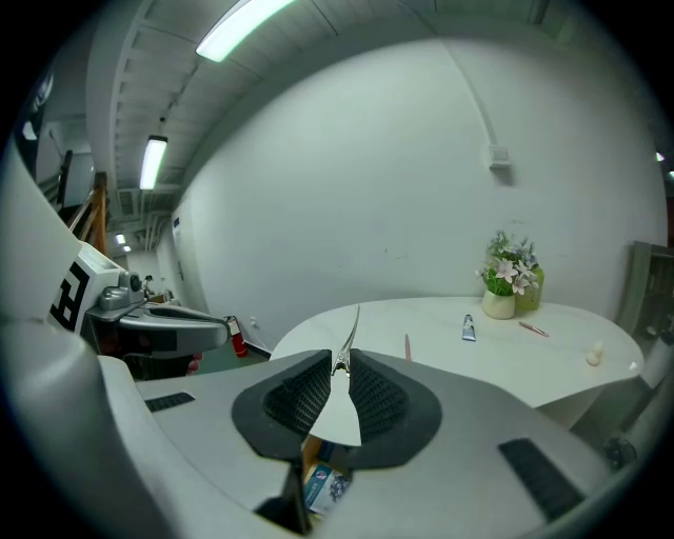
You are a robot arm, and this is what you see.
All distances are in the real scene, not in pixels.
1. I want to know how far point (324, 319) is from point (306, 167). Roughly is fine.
about 81 centimetres
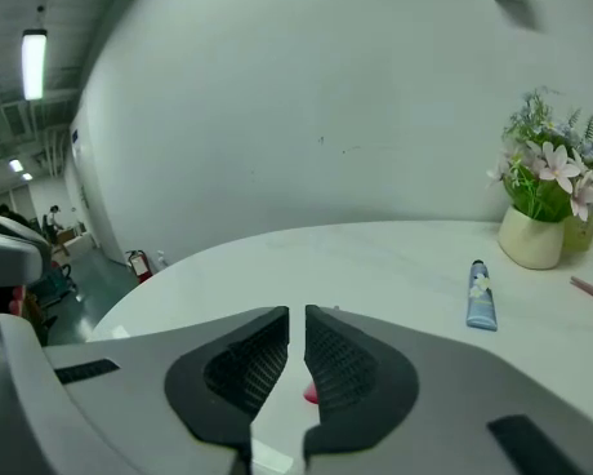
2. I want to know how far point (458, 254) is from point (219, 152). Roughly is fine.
about 74 centimetres
